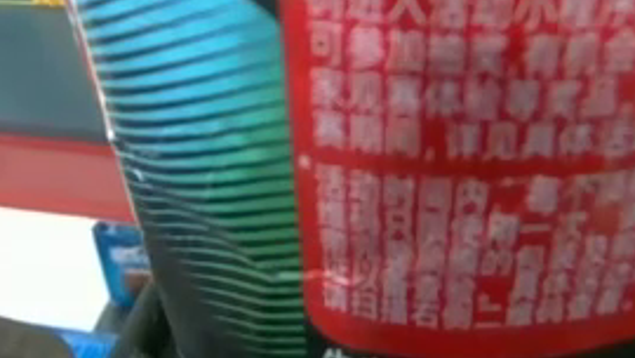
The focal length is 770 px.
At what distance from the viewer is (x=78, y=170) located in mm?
380

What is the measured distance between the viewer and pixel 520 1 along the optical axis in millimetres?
42

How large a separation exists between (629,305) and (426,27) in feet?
0.087

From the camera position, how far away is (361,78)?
0.046m

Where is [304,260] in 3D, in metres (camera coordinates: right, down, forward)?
(-0.001, 0.006, 0.056)

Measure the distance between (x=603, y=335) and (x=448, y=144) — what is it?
0.068 ft

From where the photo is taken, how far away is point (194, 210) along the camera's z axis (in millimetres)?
57

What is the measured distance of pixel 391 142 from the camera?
0.048 metres

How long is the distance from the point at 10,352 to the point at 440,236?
1.043 feet

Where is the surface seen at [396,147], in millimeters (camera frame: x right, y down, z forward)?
(5, -2, 48)

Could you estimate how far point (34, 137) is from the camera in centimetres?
38.0

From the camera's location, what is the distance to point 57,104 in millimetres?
389

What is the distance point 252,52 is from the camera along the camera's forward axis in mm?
47

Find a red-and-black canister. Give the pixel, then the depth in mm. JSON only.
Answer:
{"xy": [539, 95], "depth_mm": 45}

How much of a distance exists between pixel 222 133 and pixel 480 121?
0.017 meters
